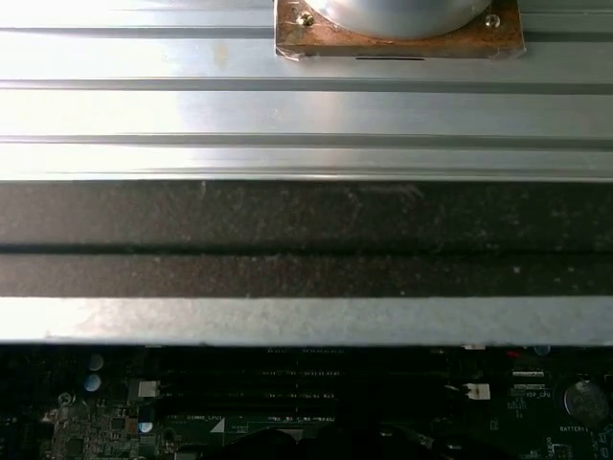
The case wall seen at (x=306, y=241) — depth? ~0.041 metres.
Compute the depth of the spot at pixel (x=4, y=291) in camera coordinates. ~0.042 metres.
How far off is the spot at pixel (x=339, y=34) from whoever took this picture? ~0.242 metres.
